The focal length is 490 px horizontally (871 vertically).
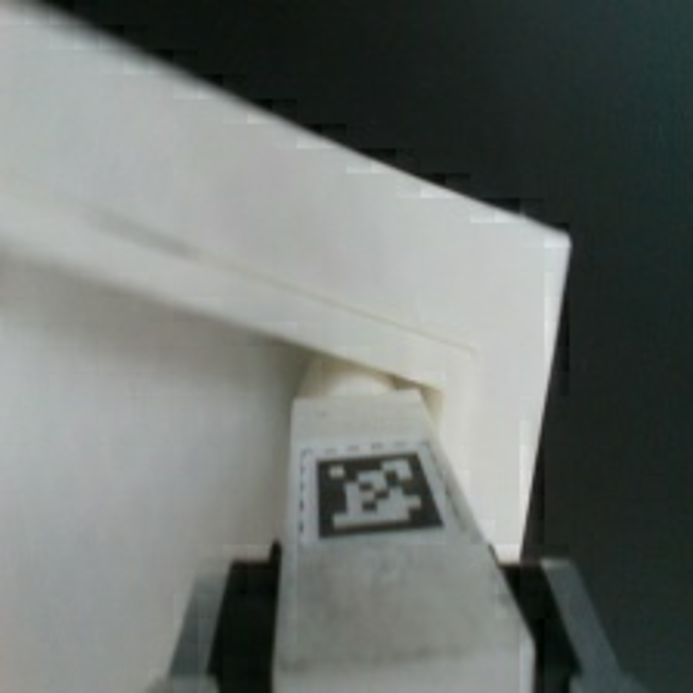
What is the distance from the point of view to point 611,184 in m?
0.15

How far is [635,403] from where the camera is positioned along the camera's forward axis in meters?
0.16

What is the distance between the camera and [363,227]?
4.53 inches

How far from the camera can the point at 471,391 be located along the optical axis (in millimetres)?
123

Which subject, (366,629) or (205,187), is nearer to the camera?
(366,629)

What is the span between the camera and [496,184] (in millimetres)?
147

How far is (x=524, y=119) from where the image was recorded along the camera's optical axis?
0.15m

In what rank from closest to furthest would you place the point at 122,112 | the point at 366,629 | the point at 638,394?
the point at 366,629
the point at 122,112
the point at 638,394

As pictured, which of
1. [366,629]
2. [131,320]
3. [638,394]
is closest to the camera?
[366,629]

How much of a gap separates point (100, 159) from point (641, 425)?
0.539ft

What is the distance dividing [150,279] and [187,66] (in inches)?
1.60

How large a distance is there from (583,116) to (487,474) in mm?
70

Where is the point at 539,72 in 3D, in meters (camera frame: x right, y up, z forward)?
(0.055, 0.044, 0.144)

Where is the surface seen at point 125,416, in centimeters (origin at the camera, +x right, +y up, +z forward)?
(-6.6, -1.2, 14.2)

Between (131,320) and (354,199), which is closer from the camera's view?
(354,199)

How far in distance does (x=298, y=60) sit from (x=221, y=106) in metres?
0.04

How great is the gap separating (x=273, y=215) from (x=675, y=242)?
0.13m

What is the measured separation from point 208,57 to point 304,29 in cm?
2.7

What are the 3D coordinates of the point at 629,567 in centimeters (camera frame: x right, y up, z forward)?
(9.5, -4.4, 16.8)

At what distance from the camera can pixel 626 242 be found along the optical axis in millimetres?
153

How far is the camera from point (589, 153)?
149 millimetres

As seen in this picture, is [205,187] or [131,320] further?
[131,320]

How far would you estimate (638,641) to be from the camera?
0.17 m
